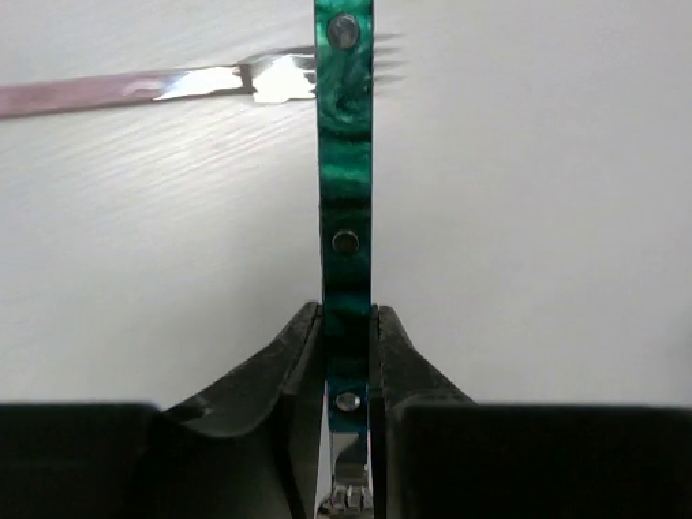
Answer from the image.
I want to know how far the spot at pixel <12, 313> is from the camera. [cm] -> Approximately 25.0 cm.
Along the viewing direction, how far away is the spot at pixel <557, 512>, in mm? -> Approximately 30 mm.
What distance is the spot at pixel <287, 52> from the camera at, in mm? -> Approximately 248 mm.
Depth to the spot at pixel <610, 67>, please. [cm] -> Approximately 26.8 cm.
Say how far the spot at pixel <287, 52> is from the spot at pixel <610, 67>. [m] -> Approximately 0.165 m.
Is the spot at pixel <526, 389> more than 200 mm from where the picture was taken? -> Yep.
